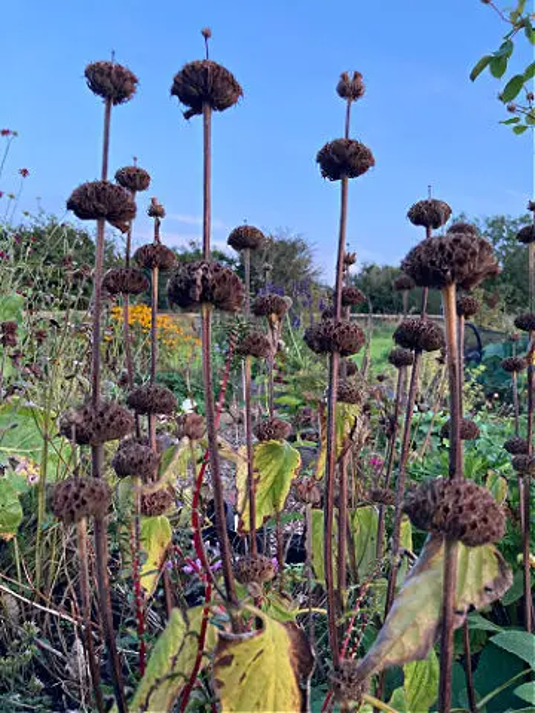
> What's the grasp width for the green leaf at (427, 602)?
5.8 cm.
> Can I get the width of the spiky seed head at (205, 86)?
4.1 cm.
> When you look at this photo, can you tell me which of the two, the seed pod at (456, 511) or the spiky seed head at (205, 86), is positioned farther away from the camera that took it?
The spiky seed head.
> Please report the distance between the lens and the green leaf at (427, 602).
56.4 cm.
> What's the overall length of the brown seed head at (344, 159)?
3.9 cm.
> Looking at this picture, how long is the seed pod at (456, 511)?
5.2 cm.
